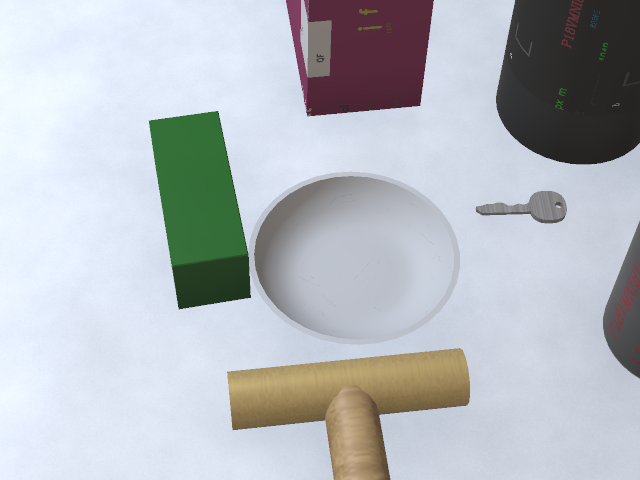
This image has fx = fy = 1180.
Estimate depth: the key @ column 535, row 207.
approx. 24.6 inches
Say the depth of the bowl @ column 354, row 258.
approx. 23.7 inches
What's the z-distance of the hammer @ column 350, row 400 from the camera?
approx. 20.9 inches
How much distance separates the camera from the point at column 427, row 174?
approx. 25.3 inches
Can you tell how far the block @ column 200, row 210 is from the camera?
approx. 22.7 inches
